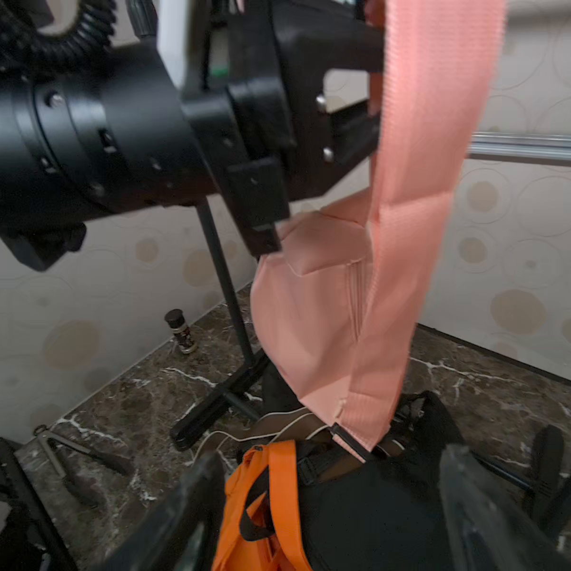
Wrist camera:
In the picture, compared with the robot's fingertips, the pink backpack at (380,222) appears higher.
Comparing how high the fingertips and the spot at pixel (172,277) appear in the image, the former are lower.
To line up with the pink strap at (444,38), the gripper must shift right.
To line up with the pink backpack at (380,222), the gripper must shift right.
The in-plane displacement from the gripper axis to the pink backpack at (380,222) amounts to 1.8 cm right and 5.2 cm up.
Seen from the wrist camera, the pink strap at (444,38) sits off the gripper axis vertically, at 10.7 cm up.
